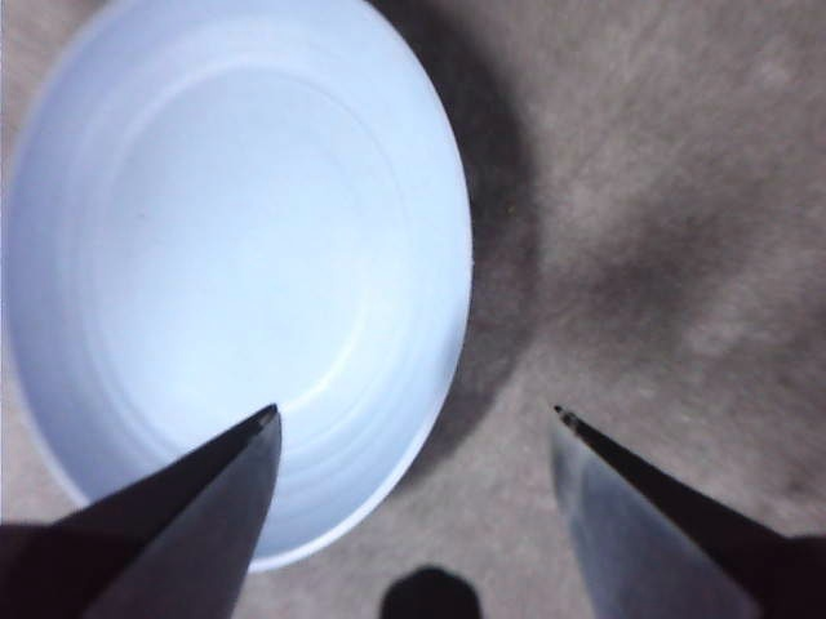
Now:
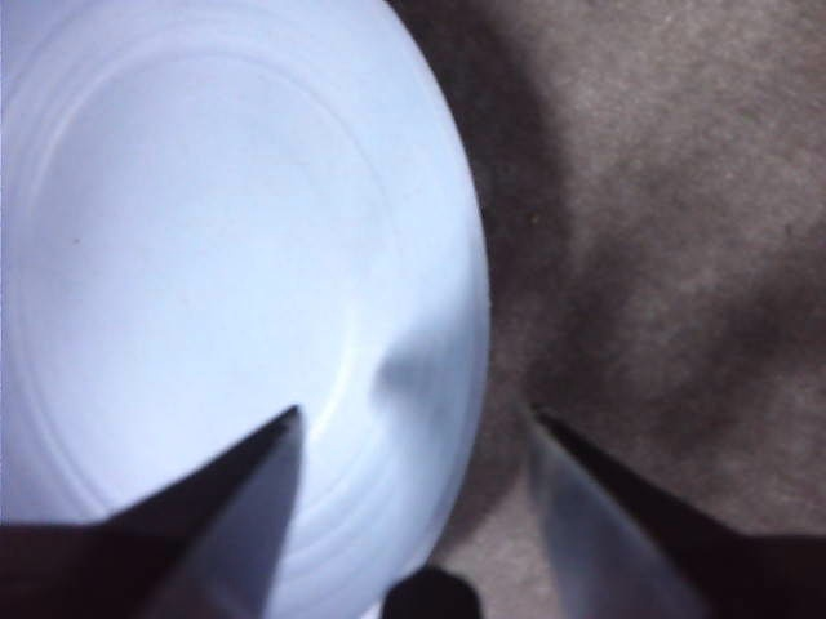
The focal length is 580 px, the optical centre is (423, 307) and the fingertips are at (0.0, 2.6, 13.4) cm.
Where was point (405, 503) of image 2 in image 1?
[392, 434]
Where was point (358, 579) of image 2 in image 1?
[346, 495]
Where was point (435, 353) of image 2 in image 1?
[430, 320]
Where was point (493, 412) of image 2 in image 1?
[473, 355]
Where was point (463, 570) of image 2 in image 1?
[443, 479]
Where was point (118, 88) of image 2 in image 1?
[185, 97]
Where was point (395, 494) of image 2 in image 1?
[384, 430]
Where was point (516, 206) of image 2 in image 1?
[497, 199]
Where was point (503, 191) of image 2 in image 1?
[488, 187]
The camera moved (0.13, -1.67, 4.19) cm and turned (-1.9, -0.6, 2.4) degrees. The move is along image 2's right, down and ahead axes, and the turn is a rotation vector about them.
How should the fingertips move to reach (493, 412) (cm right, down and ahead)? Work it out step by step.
Match in image 1: (473, 355)
Lens distortion: small
Corrected for the turn = (473, 355) rotated by (1.9, 0.6, -2.4) degrees = (481, 333)
Parallax in y = 333 - 412 = -79 px
Pixels from centre = 333 - 307 = 26 px
Depth = (focal length * move down - pixels from centre * move ahead) / parallax = (580 * (-1.67) - 26 * 4.19) / (-79) = (-968.6 - 108.94) / (-79) = -1077.54 / (-79) = 13.6 cm
Right of the camera = (x - centre x) * depth / focal length = (493 - 423) * 13.6 / 580 = 1.6 cm
Down from the camera = (y - centre y) * depth / focal length = (412 - 307) * 13.6 / 580 = 2.5 cm
Offset = (right, down, depth) - fingertips = (1.6, 2.5, 13.6) - (0.0, 2.6, 13.4) = (1.6, -0.1, 0.2) cm
Between the fingers? yes
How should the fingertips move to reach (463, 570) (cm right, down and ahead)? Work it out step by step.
Match in image 1: (443, 479)
Lens distortion: small
Corrected for the turn = (443, 479) rotated by (1.9, 0.6, -2.4) degrees = (456, 457)
Parallax in y = 457 - 570 = -113 px
Pixels from centre = 457 - 307 = 150 px
Depth = (focal length * move down - pixels from centre * move ahead) / parallax = (580 * (-1.67) - 150 * 4.19) / (-113) = (-968.6 - 628.5) / (-113) = -1597.1 / (-113) = 14.1 cm
Right of the camera = (x - centre x) * depth / focal length = (463 - 423) * 14.1 / 580 = 1.0 cm
Down from the camera = (y - centre y) * depth / focal length = (570 - 307) * 14.1 / 580 = 6.4 cm
Offset = (right, down, depth) - fingertips = (1.0, 6.4, 14.1) - (0.0, 2.6, 13.4) = (1.0, 3.8, 0.7) cm
Between the fingers? no
